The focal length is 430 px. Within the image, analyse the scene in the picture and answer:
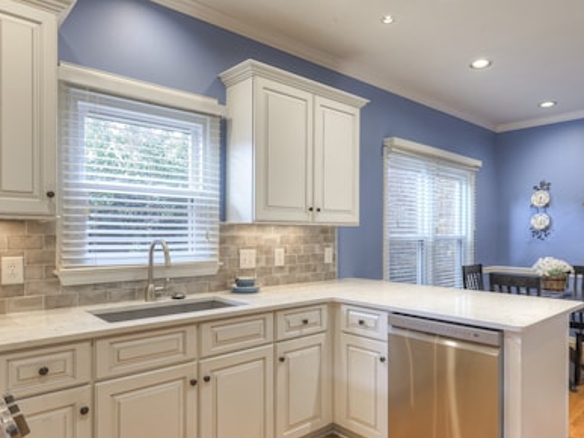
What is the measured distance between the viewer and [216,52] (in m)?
2.90

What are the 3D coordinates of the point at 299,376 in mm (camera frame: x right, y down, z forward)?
(52, 927, 2466)

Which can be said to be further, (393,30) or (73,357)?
(393,30)

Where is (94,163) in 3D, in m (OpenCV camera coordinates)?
(-1.04, -0.29, 2.37)

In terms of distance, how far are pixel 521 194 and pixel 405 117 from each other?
2.22m

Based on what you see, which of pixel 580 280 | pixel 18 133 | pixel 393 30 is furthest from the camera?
pixel 580 280

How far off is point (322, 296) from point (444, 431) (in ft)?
3.28

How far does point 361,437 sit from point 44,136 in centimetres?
233

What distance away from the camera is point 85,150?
7.69 ft

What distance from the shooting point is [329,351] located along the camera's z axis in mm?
2628

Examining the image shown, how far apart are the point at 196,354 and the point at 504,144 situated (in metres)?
5.02

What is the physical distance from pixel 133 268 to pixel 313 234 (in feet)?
4.58

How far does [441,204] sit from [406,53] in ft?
6.00

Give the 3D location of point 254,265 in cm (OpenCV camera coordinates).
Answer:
(-25, 33, 302)

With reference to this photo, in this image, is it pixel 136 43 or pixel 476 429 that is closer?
pixel 476 429

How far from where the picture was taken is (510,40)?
3.15m

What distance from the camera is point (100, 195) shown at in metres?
2.39

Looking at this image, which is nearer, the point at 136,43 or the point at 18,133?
the point at 18,133

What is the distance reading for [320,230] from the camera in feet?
11.2

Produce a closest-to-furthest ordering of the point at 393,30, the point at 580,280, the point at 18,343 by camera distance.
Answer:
the point at 18,343
the point at 393,30
the point at 580,280

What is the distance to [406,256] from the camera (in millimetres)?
4210

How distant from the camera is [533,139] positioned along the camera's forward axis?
17.2 ft

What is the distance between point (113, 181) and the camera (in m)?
2.43
